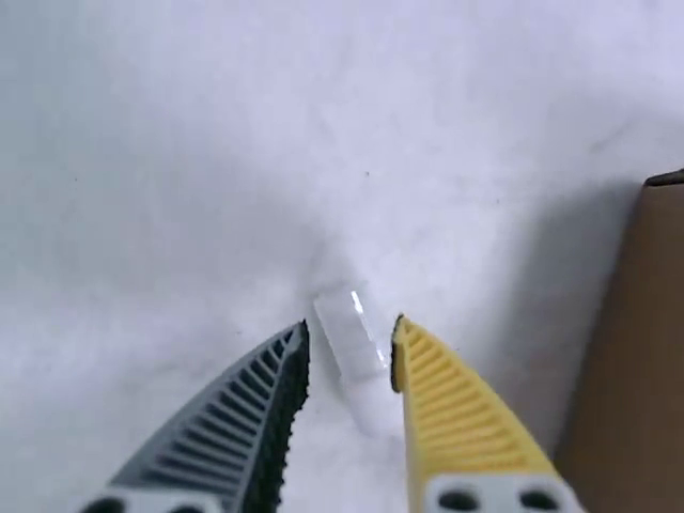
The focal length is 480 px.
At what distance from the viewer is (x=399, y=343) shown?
0.119 meters

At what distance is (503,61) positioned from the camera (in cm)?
15.3

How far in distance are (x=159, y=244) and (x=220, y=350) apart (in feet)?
0.122

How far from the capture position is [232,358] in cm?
15.0

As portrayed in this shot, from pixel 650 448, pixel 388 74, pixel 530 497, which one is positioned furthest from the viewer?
pixel 388 74

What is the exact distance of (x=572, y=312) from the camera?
6.42 inches

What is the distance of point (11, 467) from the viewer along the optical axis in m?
0.143

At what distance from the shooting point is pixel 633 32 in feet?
0.518

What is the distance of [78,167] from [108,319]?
0.045 metres

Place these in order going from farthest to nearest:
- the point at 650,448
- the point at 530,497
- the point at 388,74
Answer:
1. the point at 388,74
2. the point at 650,448
3. the point at 530,497

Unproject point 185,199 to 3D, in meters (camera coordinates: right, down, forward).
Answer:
(-0.047, -0.017, 0.144)

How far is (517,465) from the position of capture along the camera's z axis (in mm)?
82

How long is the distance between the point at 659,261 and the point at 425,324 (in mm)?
71

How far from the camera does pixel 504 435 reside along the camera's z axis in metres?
0.089

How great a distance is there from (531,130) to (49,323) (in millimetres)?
160

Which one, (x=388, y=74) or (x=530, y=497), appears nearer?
(x=530, y=497)

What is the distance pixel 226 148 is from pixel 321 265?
46 mm

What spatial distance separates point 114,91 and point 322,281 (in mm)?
82

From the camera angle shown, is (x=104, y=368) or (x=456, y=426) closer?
(x=456, y=426)

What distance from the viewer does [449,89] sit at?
0.151 m

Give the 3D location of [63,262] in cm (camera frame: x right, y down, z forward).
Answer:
(-8.2, 0.2, 14.1)

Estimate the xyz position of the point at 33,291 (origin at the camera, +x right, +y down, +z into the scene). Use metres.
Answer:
(-0.091, 0.010, 0.141)

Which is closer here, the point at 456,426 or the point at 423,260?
the point at 456,426
